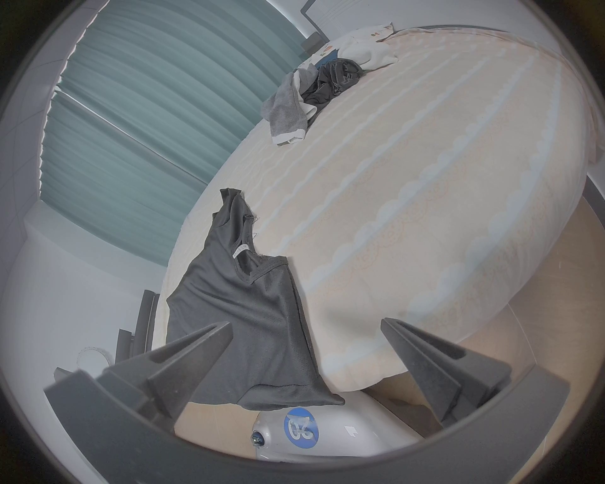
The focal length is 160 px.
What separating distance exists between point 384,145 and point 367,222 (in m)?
0.11

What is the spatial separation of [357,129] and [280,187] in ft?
0.56

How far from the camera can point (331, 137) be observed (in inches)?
10.21

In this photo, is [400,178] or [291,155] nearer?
[400,178]

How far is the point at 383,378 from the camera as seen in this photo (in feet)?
0.30

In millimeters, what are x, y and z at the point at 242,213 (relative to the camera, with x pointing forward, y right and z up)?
(349, -134, 64)

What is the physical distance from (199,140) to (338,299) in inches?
71.50

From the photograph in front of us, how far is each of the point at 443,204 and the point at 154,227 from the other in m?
2.59

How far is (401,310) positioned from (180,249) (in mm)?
1154

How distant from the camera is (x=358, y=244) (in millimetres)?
147

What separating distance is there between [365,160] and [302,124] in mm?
243

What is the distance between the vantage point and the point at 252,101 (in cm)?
115.7

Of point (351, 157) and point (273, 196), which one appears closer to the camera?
point (351, 157)

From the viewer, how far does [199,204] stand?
1.09 metres

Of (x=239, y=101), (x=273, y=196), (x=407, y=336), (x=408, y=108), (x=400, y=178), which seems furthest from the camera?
(x=239, y=101)

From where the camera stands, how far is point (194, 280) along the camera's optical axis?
414 millimetres

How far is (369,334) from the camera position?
0.360 ft

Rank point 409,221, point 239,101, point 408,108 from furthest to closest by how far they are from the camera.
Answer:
point 239,101 > point 408,108 > point 409,221

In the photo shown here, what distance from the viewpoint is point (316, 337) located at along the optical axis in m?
0.14

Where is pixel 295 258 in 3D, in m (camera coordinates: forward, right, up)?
(0.195, -0.008, -0.020)

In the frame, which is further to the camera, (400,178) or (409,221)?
(400,178)

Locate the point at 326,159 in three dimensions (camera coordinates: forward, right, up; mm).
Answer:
(241, 38, 131)

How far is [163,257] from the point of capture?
6.709 ft
